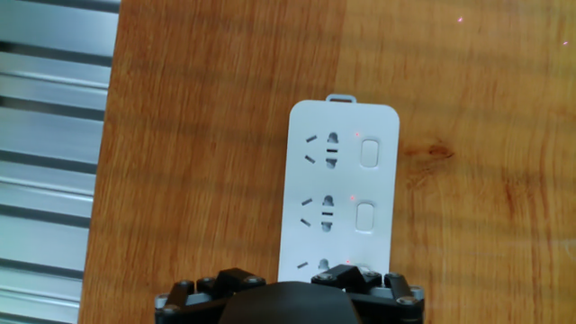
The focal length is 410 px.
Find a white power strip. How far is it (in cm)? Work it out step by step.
Location: (343, 133)
Opposite edges: (285, 186), (393, 194)
Span in the image = sqrt((393 - 285)**2 + (194 - 186)**2) = 108 px
True span ~ 7.2 cm
Distance = focal length * true span / span in the image = 410 * 7.2 / 108 = 27.3 cm
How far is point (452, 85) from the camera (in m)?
0.296
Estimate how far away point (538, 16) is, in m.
0.294
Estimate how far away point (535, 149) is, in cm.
29.6
